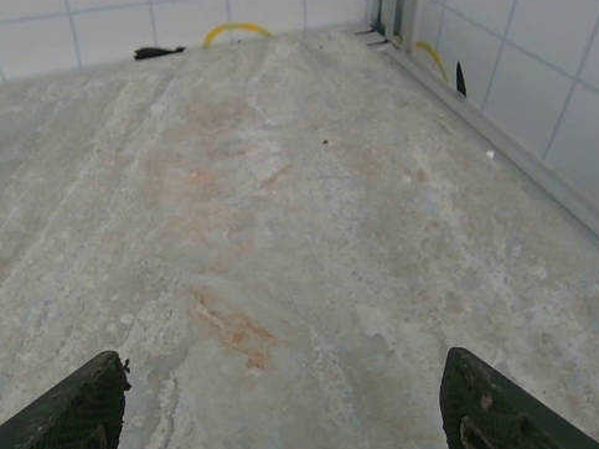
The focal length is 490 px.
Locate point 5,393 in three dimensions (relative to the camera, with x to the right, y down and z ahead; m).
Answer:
(-0.120, 0.069, 0.193)

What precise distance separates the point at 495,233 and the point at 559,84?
16.1 cm

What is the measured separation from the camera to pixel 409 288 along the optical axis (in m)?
0.23

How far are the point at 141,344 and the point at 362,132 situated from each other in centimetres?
19.9

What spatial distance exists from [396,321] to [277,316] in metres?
0.05

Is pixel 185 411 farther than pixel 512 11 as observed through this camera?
No

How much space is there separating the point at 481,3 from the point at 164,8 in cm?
28.1

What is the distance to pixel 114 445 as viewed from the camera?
9.1 cm

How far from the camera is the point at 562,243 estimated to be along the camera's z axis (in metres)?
0.25

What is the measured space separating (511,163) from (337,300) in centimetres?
18.2

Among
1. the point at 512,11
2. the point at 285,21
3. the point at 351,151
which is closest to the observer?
the point at 351,151

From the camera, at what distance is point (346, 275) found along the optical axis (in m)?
0.24

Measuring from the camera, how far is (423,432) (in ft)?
0.60

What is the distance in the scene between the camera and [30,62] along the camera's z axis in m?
0.43

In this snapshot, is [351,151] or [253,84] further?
[253,84]

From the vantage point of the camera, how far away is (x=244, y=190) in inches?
11.20

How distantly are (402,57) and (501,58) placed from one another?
3.25 inches

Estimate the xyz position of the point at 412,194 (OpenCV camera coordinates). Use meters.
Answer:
(0.064, -0.018, 0.281)

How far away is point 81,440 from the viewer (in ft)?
0.25

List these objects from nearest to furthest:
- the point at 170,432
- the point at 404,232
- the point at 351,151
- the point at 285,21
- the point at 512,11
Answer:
the point at 170,432 < the point at 404,232 < the point at 351,151 < the point at 512,11 < the point at 285,21

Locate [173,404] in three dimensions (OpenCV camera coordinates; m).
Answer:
(-0.050, 0.071, 0.191)

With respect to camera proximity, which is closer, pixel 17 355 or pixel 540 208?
pixel 17 355

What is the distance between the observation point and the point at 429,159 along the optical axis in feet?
1.00
